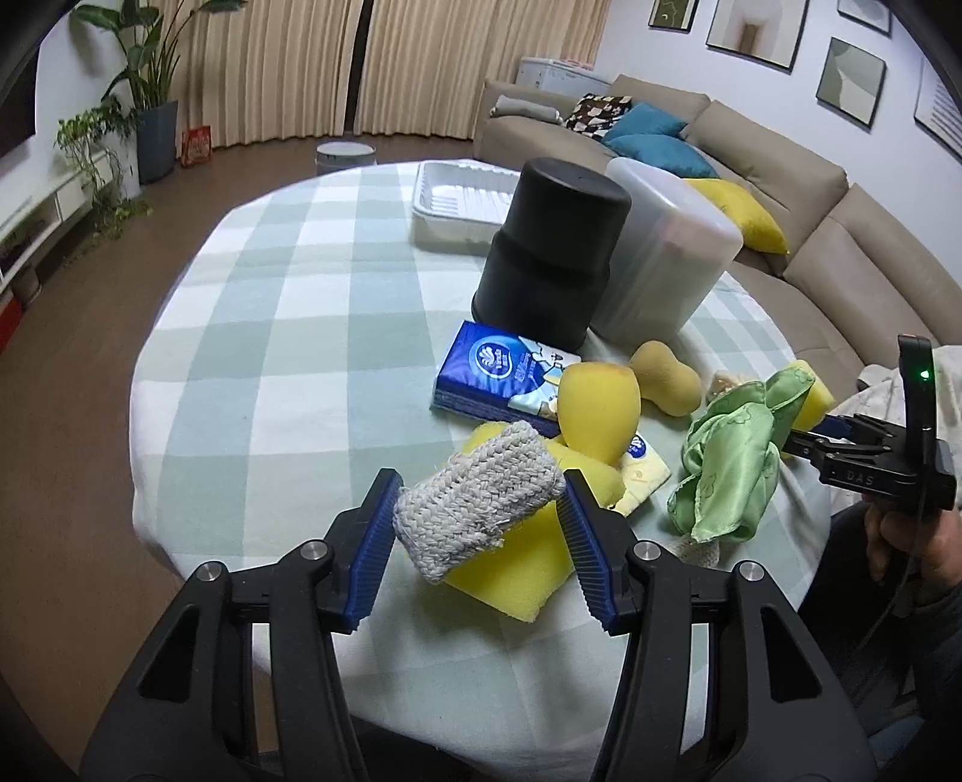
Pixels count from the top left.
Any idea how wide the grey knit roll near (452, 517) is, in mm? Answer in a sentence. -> The width across the grey knit roll near (452, 517) works out to 29mm.
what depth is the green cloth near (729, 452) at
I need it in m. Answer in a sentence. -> The green cloth near (729, 452) is at a depth of 0.134m.
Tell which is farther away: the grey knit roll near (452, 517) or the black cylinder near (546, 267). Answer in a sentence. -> Of the grey knit roll near (452, 517) and the black cylinder near (546, 267), the one with the larger depth is the black cylinder.
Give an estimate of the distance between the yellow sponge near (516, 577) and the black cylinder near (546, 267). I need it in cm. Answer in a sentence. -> In the real scene, the yellow sponge near (516, 577) and the black cylinder near (546, 267) are separated by 16.3cm, point to point.
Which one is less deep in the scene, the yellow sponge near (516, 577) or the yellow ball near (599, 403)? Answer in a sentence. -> Between the yellow ball near (599, 403) and the yellow sponge near (516, 577), the nearer to the camera turns out to be the yellow sponge.
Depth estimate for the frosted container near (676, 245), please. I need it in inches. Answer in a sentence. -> The estimated depth of the frosted container near (676, 245) from the camera is 7.9in.
